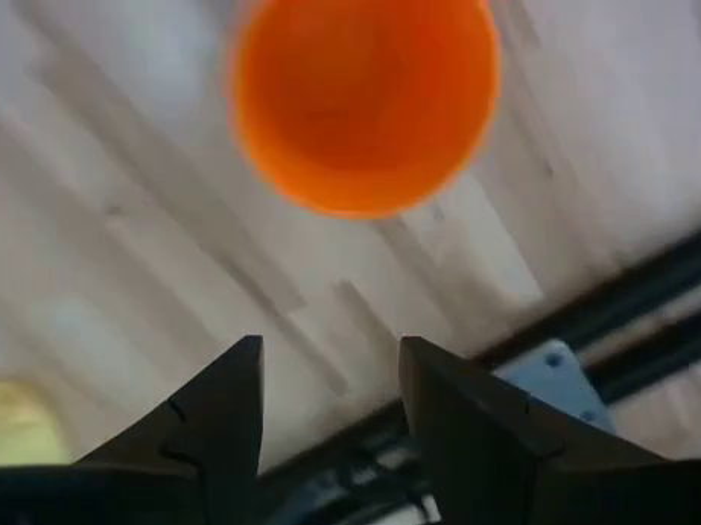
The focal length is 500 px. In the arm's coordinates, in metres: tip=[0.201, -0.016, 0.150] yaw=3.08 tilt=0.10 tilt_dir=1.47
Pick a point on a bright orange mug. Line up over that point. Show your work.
Bright orange mug: at (365, 75)
Going straight down, the gripper lands at: (319, 165)
Offset right in the picture ≈ 0.020 m
Offset up in the picture ≈ 0.043 m
Picture right, in the arm's axes = (cos(yaw), sin(yaw)) = (cos(3.08), sin(3.08)) = (-0.998, 0.062)
Picture up, in the arm's axes = (-sin(yaw), cos(yaw)) = (-0.062, -0.998)
Move = offset right × picture right + offset up × picture up = 0.020 × (-0.998, 0.062) + 0.043 × (-0.062, -0.998) = (-0.023, -0.042) m
New position = tip + move = (0.201, -0.016) + (-0.023, -0.042) = (0.178, -0.058) m
Length of the move = √((-0.023)² + (-0.042)²) = 0.048 m
Already lined up (within 0.02 m)? 0.048 ≥ 0.02, so no
